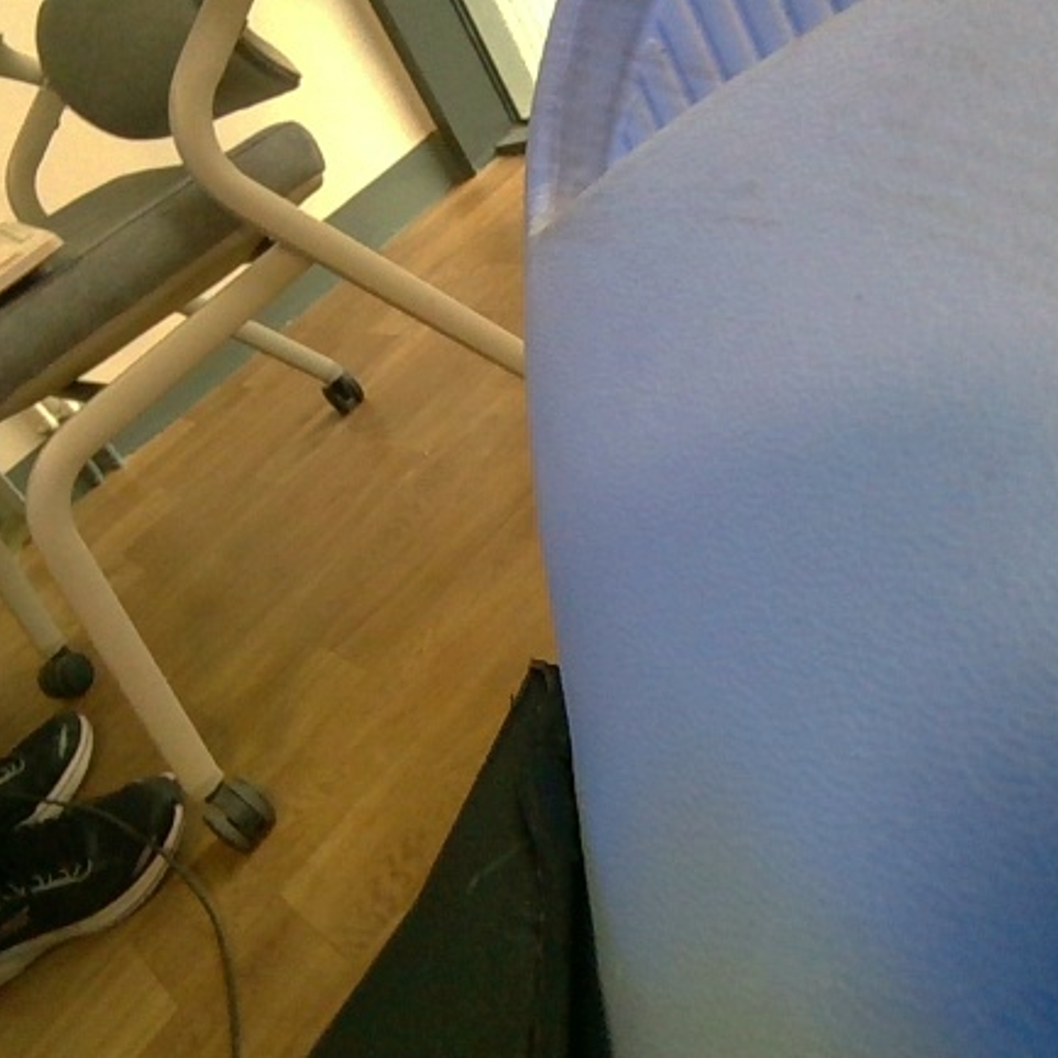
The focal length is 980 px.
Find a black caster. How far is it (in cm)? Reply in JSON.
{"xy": [240, 812], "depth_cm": 78.0}
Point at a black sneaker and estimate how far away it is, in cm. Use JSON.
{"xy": [67, 875], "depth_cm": 80.0}
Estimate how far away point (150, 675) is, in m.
0.815
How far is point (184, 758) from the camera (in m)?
0.812
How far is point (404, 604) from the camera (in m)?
0.940
